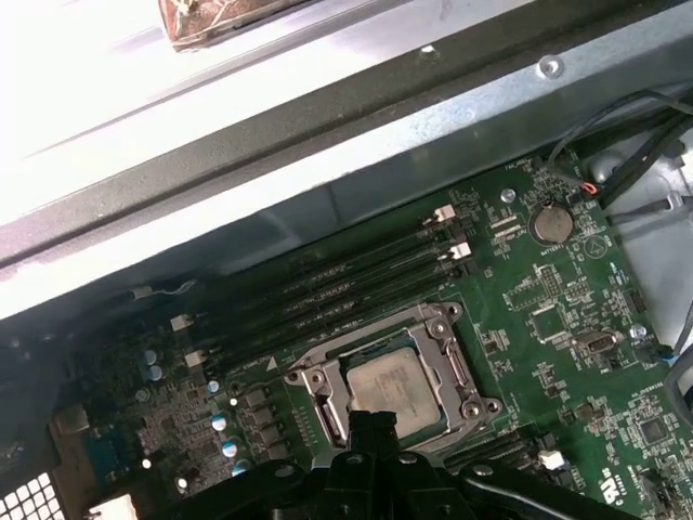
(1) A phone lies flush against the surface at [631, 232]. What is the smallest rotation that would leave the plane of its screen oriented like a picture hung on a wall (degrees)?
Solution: 90
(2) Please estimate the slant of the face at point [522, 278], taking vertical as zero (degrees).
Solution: 87
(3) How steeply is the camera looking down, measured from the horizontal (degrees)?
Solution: 84
